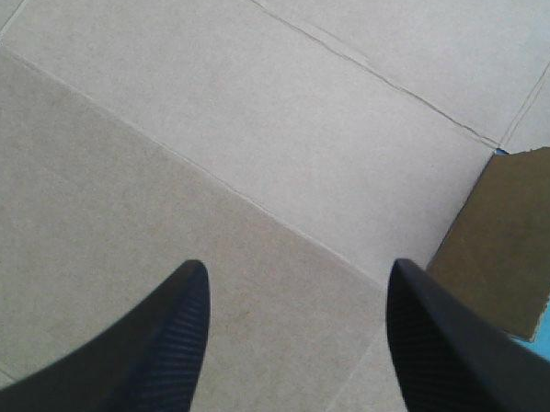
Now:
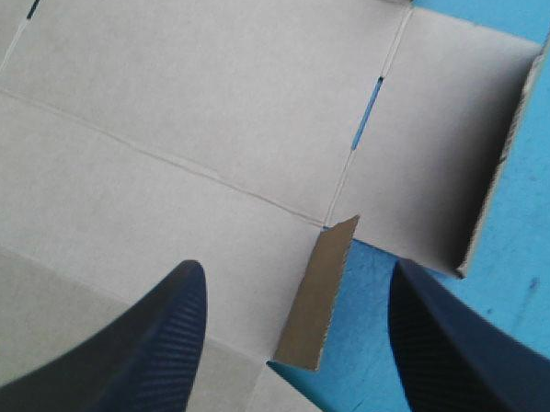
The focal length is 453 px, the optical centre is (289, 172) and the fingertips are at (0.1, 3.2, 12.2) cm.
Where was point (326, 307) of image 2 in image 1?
out of view
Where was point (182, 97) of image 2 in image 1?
out of view
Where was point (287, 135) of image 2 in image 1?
[469, 19]
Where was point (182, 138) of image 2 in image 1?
[327, 4]
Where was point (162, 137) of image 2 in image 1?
[301, 0]
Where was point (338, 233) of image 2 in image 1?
out of view
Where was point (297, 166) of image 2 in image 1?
[475, 64]
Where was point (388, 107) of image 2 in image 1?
out of view
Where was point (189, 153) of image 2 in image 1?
[332, 25]
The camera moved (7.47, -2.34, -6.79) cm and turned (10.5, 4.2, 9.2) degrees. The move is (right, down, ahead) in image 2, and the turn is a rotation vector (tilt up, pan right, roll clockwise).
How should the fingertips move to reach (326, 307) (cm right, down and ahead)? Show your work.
Same point in image 1: out of view, so can't triangulate
Depth by eye ≈ 25.6 cm
Right of the camera = (x − centre x) × depth ÷ focal length = (326 − 289) × 25.6 ÷ 453 = 2.1 cm
Down from the camera = (y − centre y) × depth ÷ focal length = (307 − 172) × 25.6 ÷ 453 = 7.6 cm
From the fingertips = (right, down, depth) − fingertips = (2.1, 7.6, 25.6) − (0.1, 3.2, 12.2) = (2.0, 4.4, 13.4) cm
If I closed now, would that point be between the fingertips? no
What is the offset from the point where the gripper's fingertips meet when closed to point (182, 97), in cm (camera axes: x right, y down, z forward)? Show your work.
Same point in image 1: out of view, so can't triangulate
Depth by eye ≈ 35.6 cm
Right of the camera = (x − centre x) × depth ÷ focal length = (182 − 289) × 35.6 ÷ 453 = -8.4 cm
Down from the camera = (y − centre y) × depth ÷ focal length = (97 − 172) × 35.6 ÷ 453 = -5.9 cm
From the fingertips = (right, down, depth) − fingertips = (-8.4, -5.9, 35.6) − (0.1, 3.2, 12.2) = (-8.5, -9.1, 23.4) cm
If I closed now, would that point be between the fingertips? no
